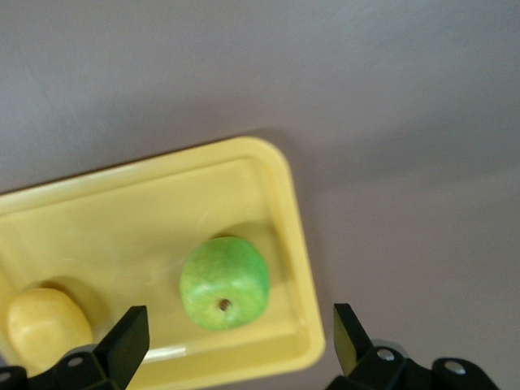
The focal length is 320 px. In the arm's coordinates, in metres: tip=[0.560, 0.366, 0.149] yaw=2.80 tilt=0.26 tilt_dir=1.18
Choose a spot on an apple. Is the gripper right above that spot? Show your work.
Apple: pixel (224, 275)
Spot straight below the gripper: (250, 201)
Gap right in the image: about -0.021 m
Gap up in the image: about -0.040 m
Image right, in the arm's axes = (cos(yaw), sin(yaw)) = (cos(2.80), sin(2.80)) = (-0.942, 0.335)
Image up, in the arm's axes = (-sin(yaw), cos(yaw)) = (-0.335, -0.942)
Move = gap right * image right + gap up * image up = -0.021 * (-0.942, 0.335) + (-0.040) * (-0.335, -0.942) = (0.033, 0.031) m
Goal = tip + move = (0.560, 0.366) + (0.033, 0.031) = (0.593, 0.397) m
Distance to move = sqrt(0.033^2 + 0.031^2) = 0.045 m
Lined up (within 0.02 m)? 0.045 >= 0.02, so no
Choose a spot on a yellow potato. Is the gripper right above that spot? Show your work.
Yellow potato: pixel (47, 325)
Spot straight below the gripper: (250, 201)
Gap right in the image: about -0.196 m
Gap up in the image: about -0.107 m
Image right, in the arm's axes = (cos(yaw), sin(yaw)) = (cos(2.80), sin(2.80)) = (-0.942, 0.335)
Image up, in the arm's axes = (-sin(yaw), cos(yaw)) = (-0.335, -0.942)
Move = gap right * image right + gap up * image up = -0.196 * (-0.942, 0.335) + (-0.107) * (-0.335, -0.942) = (0.220, 0.035) m
Goal = tip + move = (0.560, 0.366) + (0.220, 0.035) = (0.780, 0.401) m
Distance to move = sqrt(0.220^2 + 0.035^2) = 0.223 m
Lined up (within 0.02 m)? 0.223 >= 0.02, so no
